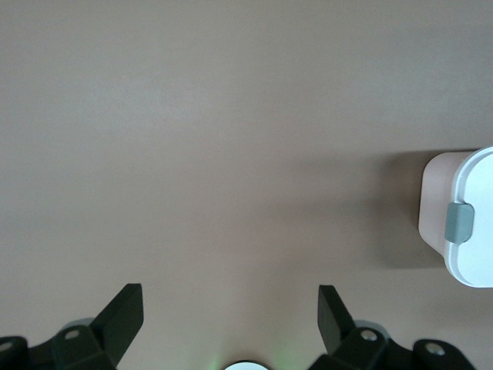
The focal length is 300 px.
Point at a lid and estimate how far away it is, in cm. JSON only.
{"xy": [470, 213], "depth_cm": 46.5}
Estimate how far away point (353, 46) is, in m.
0.56
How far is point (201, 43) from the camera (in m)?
0.56
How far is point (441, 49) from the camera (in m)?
0.56
